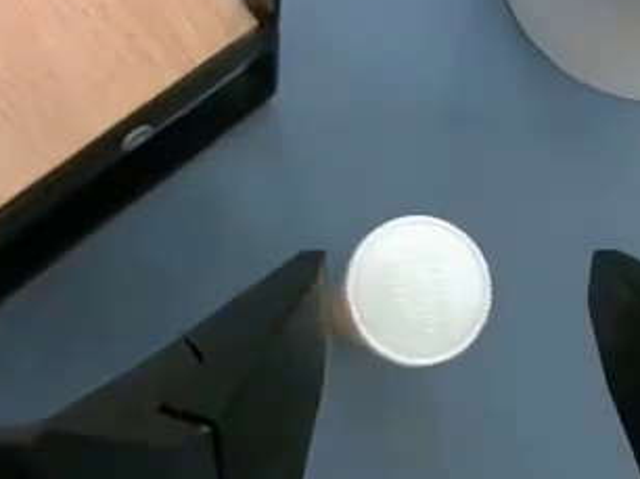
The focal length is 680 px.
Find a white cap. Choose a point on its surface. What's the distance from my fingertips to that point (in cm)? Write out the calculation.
Where the fingertips would meet: pixel (467, 296), depth ≈ 10.9 cm
White cap: pixel (413, 302), depth ≈ 12.0 cm
Ahead = object depth − fingertip depth = 12.0 − 10.9 = 1.1 cm
Right of the fingertips ≈ -0.8 cm
Down from the fingertips ≈ 0.3 cm
Straight-line distance = √(ahead² + right² + down²) = √(1.1² + (-0.8)² + 0.3²) = 1.4 cm
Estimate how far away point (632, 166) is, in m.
0.20
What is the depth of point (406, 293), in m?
0.12
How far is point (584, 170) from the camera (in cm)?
19.5
